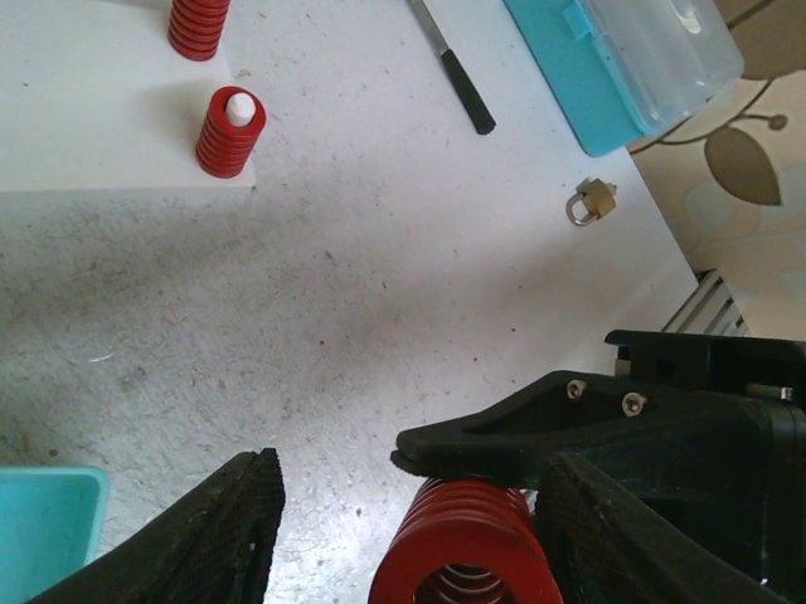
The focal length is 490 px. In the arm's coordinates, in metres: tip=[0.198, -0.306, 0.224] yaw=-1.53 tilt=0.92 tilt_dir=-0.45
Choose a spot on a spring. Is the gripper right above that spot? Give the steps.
Spring: at (465, 554)
Where the gripper would land: (210, 477)
Error right in the picture ≈ 0.007 m
Error up in the picture ≈ -0.012 m
Picture right, in the arm's axes = (cos(yaw), sin(yaw)) = (cos(-1.53), sin(-1.53)) = (0.041, -0.999)
Picture up, in the arm's axes = (-sin(yaw), cos(yaw)) = (0.999, 0.041)
Move = error right × picture right + error up × picture up = 0.007 × (0.041, -0.999) + (-0.012) × (0.999, 0.041) = (-0.012, -0.007) m
Goal = tip + move = (0.198, -0.306) + (-0.012, -0.007) = (0.186, -0.313) m
Length of the move = √((-0.012)² + (-0.007)²) = 0.014 m
Lined up (within 0.02 m)? 0.014 < 0.02, so yes
